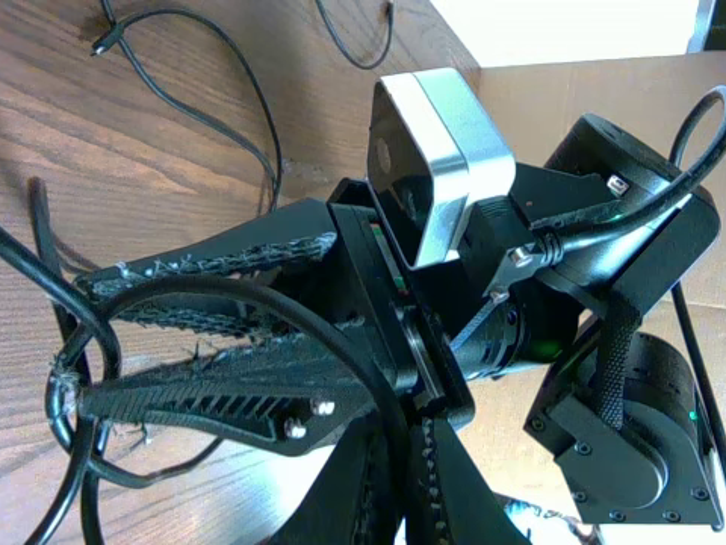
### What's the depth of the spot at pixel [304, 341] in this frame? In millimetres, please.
Maybe 143 millimetres.

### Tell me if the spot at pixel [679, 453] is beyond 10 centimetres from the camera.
Yes

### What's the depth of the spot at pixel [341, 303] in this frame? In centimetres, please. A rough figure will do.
17 centimetres from the camera.

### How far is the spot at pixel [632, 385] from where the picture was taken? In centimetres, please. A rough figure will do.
It's about 20 centimetres away.

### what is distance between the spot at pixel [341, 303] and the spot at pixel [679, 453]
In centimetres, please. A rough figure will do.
Roughly 16 centimetres in a straight line.

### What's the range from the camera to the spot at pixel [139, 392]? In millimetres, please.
Maybe 133 millimetres.

